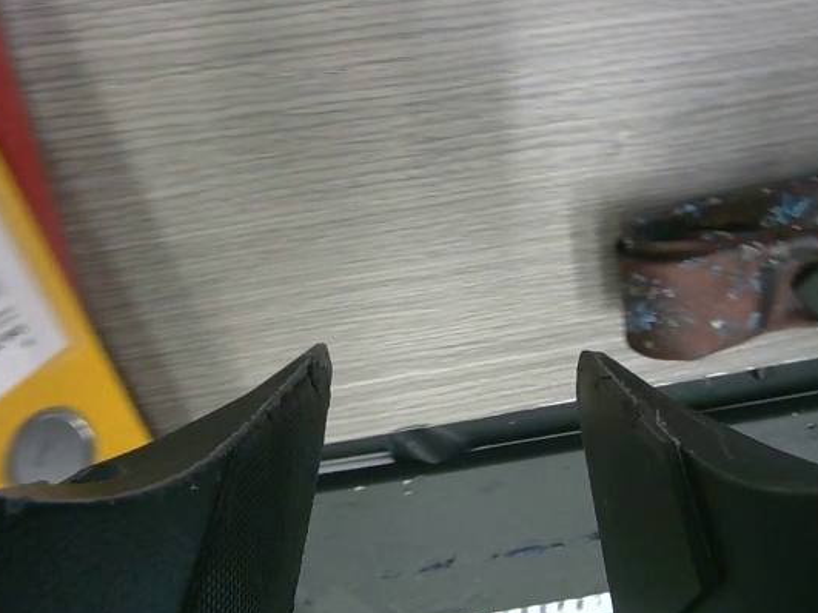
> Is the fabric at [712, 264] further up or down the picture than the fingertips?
up
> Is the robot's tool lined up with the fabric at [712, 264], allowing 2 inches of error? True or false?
false
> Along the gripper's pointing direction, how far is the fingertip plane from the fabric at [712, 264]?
6.9 centimeters
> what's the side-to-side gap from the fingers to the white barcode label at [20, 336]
12.1 centimeters to the left
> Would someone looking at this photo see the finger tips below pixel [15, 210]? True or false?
true
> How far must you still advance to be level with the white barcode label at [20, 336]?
1.5 centimeters
